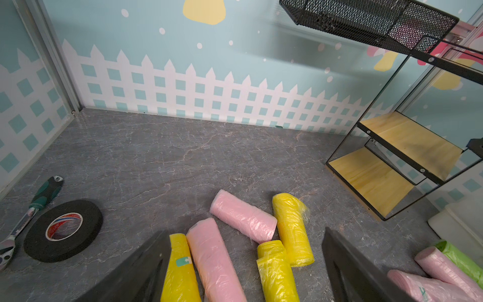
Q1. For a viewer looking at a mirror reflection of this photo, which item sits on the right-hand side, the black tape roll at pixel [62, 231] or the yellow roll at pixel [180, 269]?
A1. The black tape roll.

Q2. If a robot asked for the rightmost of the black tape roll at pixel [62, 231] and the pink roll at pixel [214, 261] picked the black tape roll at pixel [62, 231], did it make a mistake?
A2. Yes.

